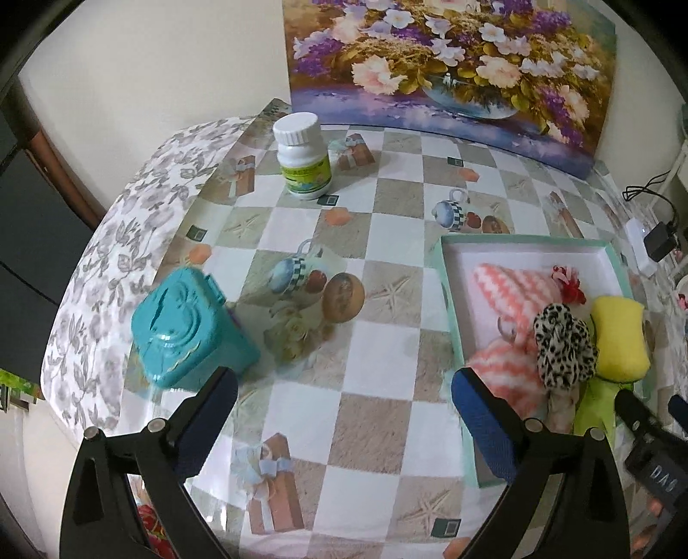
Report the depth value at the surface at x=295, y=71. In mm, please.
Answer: 324
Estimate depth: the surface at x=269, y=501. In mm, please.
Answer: 171
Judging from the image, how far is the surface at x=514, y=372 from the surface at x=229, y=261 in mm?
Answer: 300
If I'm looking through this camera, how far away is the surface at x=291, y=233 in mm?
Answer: 296
